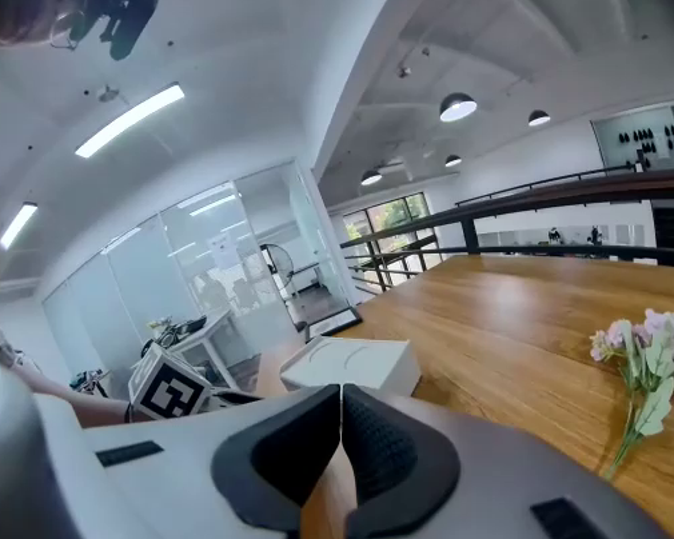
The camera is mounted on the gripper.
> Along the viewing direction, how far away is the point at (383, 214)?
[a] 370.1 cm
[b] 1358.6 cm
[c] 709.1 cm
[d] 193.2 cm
c
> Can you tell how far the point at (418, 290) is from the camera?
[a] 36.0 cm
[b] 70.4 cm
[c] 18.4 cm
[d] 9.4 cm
b
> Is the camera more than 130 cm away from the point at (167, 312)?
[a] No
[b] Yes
b
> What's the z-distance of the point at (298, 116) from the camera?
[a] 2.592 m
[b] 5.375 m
a
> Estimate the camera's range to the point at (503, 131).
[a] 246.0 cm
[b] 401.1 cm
b
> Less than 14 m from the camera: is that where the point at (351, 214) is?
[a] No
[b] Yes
b
